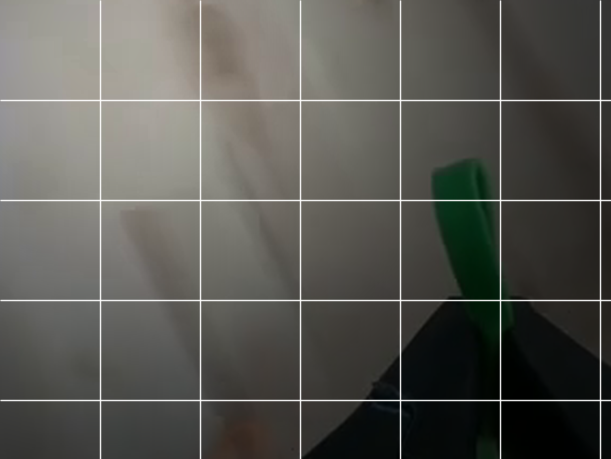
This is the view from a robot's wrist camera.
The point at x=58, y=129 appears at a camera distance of 284 millimetres.
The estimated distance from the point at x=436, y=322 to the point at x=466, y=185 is 20 millimetres.
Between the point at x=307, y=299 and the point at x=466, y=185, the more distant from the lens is the point at x=307, y=299.
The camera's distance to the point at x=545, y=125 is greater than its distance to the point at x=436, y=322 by 181 millimetres.
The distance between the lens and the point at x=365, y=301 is 270 millimetres.
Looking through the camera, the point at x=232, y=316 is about 272 millimetres away.
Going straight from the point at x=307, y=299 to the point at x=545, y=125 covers 118 millimetres.
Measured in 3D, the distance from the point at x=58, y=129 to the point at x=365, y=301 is 134 millimetres.
